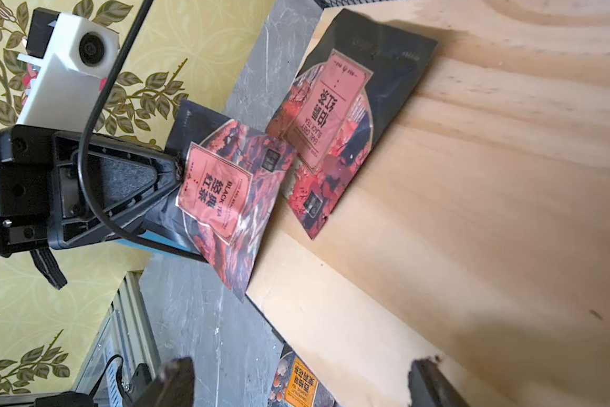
measured fingertip distance to the red tea bag at 230,197 (inches):
3.8
